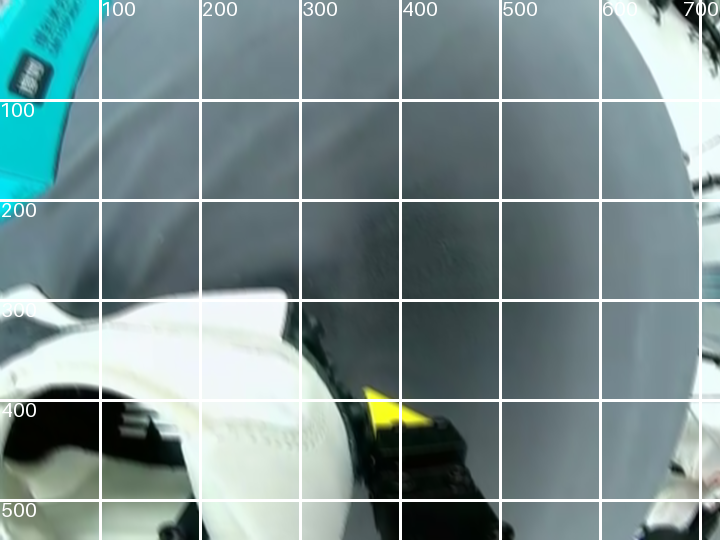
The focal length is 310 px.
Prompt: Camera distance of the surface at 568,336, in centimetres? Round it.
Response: 18 centimetres

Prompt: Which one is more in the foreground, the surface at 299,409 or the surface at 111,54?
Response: The surface at 299,409

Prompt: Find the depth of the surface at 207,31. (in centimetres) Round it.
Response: 19 centimetres

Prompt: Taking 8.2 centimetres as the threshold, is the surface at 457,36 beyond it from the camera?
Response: Yes

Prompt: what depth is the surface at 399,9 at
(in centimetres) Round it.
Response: 18 centimetres

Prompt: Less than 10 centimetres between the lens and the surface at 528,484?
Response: No

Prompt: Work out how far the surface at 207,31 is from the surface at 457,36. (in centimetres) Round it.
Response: 21 centimetres

